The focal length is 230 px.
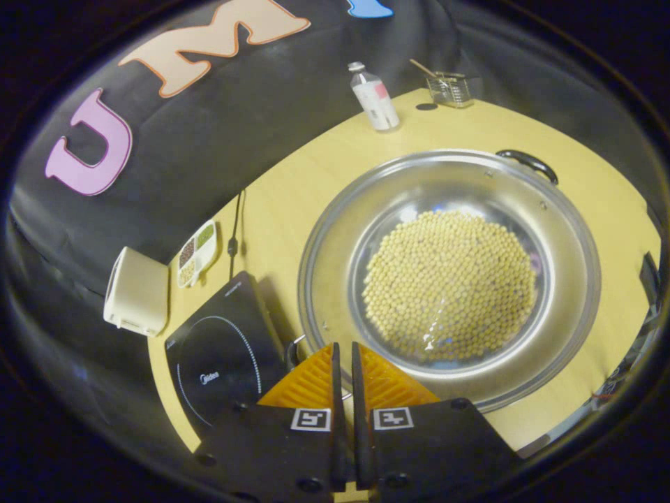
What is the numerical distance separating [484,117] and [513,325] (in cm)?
45.6

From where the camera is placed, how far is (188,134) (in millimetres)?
343

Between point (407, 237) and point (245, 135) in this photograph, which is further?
point (245, 135)

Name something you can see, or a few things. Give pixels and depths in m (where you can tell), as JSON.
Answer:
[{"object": "wooden table", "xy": [326, 168], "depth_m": 0.421}, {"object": "small handle", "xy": [292, 348]}, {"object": "glass jar", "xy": [450, 87]}, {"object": "bottle", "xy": [375, 98], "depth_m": 0.316}]

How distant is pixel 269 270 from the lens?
34.7 cm

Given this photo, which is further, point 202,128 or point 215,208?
point 215,208

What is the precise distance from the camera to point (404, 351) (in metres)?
0.198

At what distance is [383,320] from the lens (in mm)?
226

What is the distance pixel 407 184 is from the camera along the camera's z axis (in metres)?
0.241

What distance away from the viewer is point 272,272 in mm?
341

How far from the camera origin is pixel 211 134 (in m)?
0.374

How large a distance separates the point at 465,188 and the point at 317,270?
0.198m

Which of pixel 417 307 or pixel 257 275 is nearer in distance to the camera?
pixel 417 307

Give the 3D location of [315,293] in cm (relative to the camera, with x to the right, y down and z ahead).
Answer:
(-1.9, 4.6, 21.7)

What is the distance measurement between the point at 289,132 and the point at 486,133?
1.427 ft

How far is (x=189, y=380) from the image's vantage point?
0.238m

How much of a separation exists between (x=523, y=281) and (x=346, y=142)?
1.457ft

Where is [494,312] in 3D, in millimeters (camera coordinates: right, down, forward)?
(158, 68, 174)
